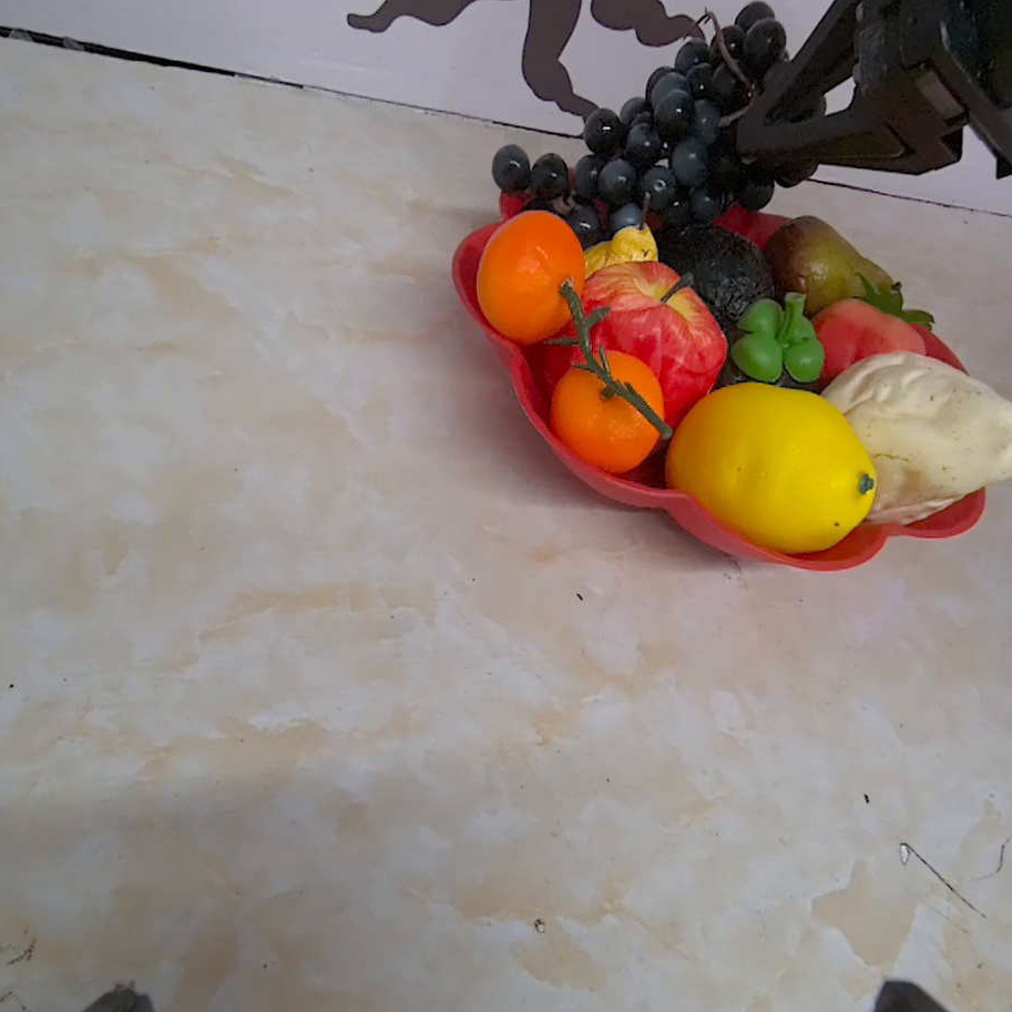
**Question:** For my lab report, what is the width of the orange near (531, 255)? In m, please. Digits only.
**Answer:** 0.031

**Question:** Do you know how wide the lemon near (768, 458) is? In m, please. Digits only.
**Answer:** 0.072

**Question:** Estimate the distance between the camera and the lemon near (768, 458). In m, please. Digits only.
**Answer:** 0.268

